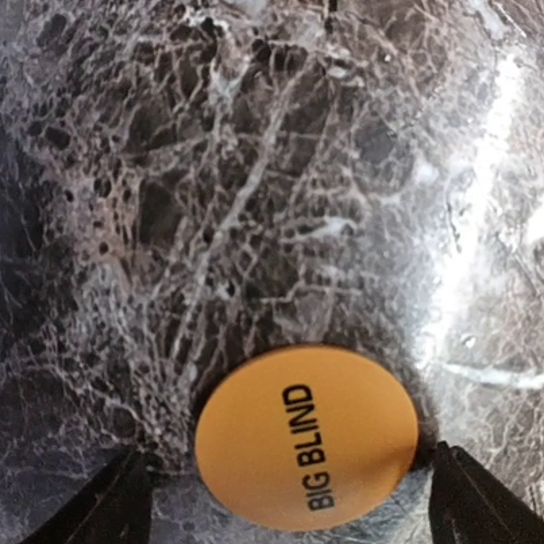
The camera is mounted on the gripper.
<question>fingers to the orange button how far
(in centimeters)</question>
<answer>About 1.2 centimetres.</answer>
